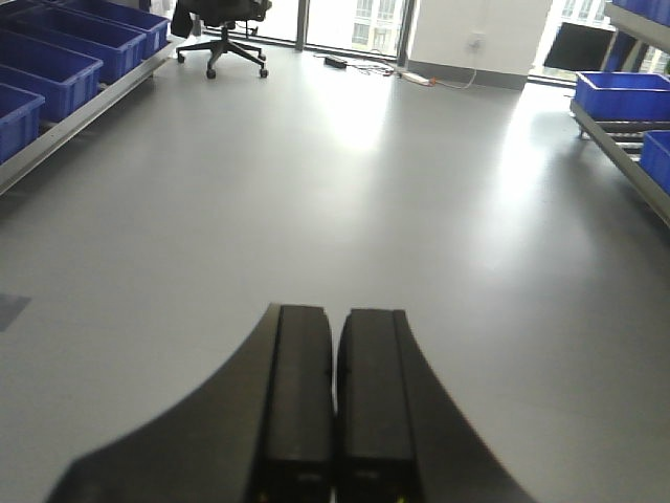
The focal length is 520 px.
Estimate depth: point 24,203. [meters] approximately 1.90 meters
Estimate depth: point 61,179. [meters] approximately 2.08 meters
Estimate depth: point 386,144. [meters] approximately 2.75 meters
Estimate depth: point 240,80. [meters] approximately 3.45 meters
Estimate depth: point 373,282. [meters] approximately 1.72 meters
